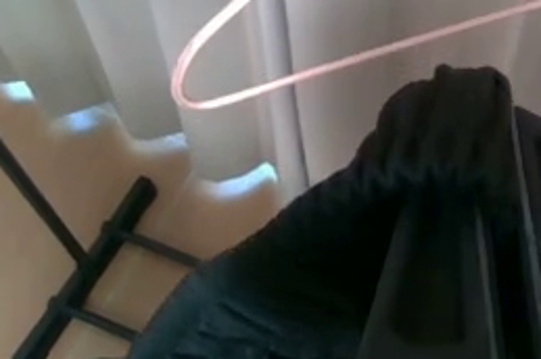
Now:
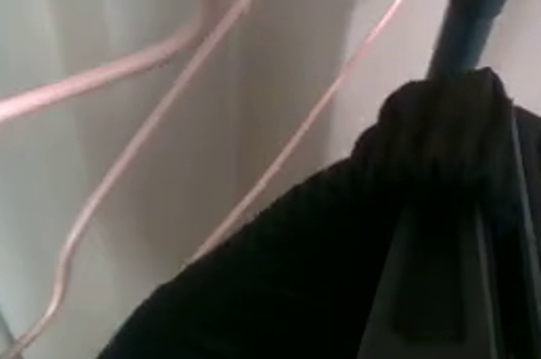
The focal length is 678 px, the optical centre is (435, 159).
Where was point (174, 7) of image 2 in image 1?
out of view
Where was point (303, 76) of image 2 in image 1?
out of view
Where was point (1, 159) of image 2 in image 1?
out of view
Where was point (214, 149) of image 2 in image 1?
out of view
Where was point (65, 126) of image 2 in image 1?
out of view
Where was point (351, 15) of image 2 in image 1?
out of view
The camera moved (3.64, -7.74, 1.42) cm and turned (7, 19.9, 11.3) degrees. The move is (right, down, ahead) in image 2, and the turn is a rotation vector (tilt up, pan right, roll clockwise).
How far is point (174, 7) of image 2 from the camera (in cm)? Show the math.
Match in image 1: out of view, so can't triangulate
Estimated depth ≈ 57.8 cm
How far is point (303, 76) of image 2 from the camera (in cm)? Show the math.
Match in image 1: out of view, so can't triangulate
Estimated depth ≈ 63.2 cm
